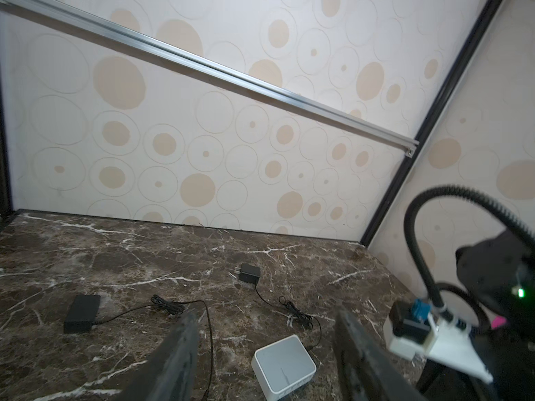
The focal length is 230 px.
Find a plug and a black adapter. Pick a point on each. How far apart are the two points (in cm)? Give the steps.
Plug: pixel (246, 273), depth ~ 56.7 cm
Black adapter: pixel (81, 314), depth ~ 36.3 cm
Difference across the image ~ 24.4 cm
Depth difference = 56.7 - 36.3 = 20.4 cm
Distance = sqrt(difference across the image**2 + depth difference**2) = sqrt(24.4**2 + 20.4**2) = 31.8 cm
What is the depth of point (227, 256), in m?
0.64
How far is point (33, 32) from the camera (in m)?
0.46
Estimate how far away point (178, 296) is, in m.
0.48
